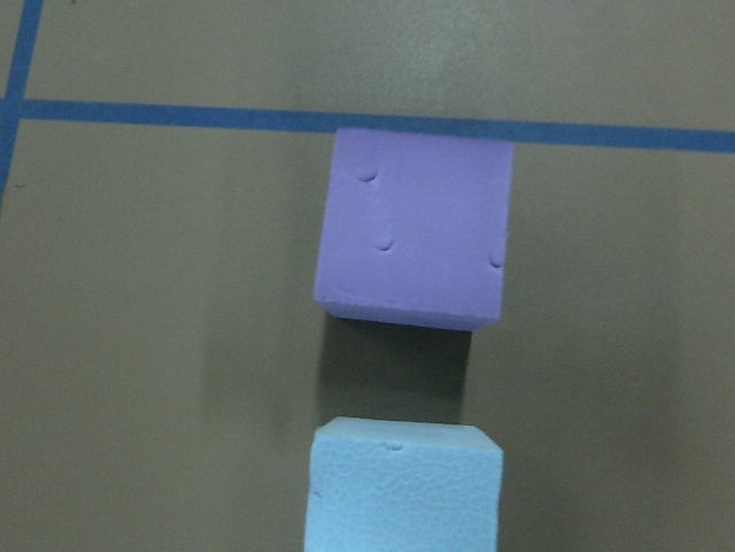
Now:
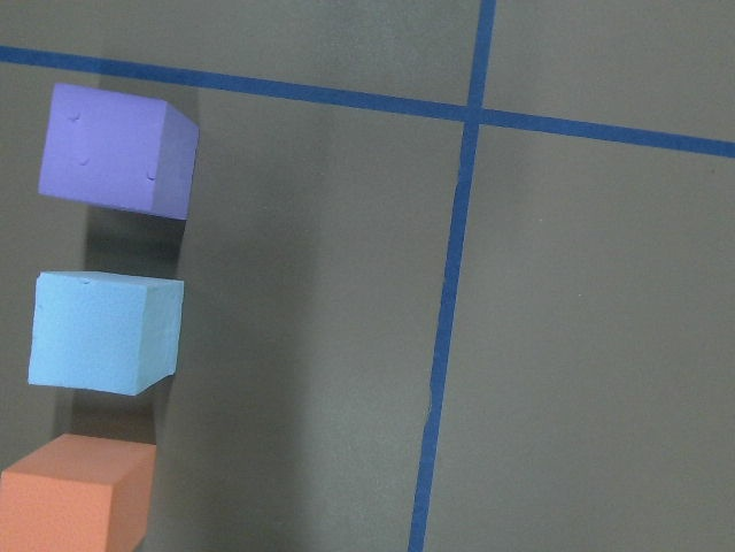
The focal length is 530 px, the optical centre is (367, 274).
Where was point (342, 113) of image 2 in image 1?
[684, 161]
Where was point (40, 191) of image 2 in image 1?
[317, 297]
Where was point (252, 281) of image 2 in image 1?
[580, 422]
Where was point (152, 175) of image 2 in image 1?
[497, 260]
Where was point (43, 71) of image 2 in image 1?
[255, 137]
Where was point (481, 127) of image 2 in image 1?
out of view
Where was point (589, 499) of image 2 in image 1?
out of view
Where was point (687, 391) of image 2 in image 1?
out of view
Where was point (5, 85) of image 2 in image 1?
[203, 158]
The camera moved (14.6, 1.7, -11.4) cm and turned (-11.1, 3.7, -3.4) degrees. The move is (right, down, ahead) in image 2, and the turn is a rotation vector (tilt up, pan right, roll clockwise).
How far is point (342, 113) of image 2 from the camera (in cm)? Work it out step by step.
In image 1: (684, 161)
Lens distortion: small
Corrected for the turn = (684, 161) rotated by (11.1, -3.7, 3.4) degrees = (665, 73)
Parallax in x = 665 - 342 = 323 px
Pixels from centre = 665 - 367 = 298 px
Depth = (focal length × move right - pixels from centre × move ahead) / parallax = (530 × 14.6 - 298 × (-11.4)) / 323 = (7738 - (-3397.2)) / 323 = 11135.2 / 323 = 34.5 cm
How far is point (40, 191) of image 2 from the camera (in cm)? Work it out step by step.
In image 1: (317, 297)
Lens distortion: small
Corrected for the turn = (317, 297) rotated by (11.1, -3.7, 3.4) degrees = (283, 189)
Parallax in x = 283 - 40 = 243 px
Pixels from centre = 283 - 367 = -84 px
Depth = (focal length × move right - pixels from centre × move ahead) / parallax = (530 × 14.6 - (-84) × (-11.4)) / 243 = (7738 - 957.6) / 243 = 6780.4 / 243 = 27.9 cm
